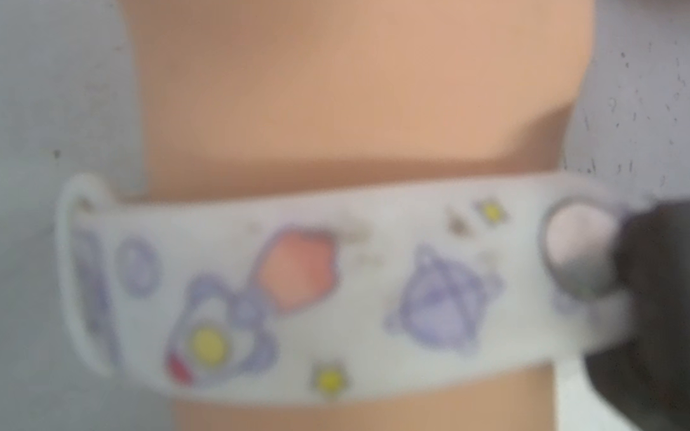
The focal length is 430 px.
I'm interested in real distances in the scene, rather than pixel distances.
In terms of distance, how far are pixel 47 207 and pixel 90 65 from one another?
2.4 cm

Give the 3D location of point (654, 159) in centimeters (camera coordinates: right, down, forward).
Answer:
(8.9, -1.5, 11.4)

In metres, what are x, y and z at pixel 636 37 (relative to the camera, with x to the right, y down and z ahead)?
(0.083, -0.047, 0.111)

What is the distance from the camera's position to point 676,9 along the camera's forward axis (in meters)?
0.115

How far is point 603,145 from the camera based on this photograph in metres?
0.108

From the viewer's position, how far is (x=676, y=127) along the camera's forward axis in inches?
4.56

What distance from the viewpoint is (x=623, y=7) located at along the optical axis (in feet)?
0.359

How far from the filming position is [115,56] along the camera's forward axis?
80 millimetres

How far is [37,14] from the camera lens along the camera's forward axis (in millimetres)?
76

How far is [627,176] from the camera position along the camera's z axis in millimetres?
111

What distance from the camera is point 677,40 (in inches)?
4.53

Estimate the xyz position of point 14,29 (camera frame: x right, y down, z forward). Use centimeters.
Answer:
(-5.5, -3.0, 7.6)

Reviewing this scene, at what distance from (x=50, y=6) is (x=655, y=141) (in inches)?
5.73

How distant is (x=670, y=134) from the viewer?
0.115m

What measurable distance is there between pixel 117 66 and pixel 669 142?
0.140 m
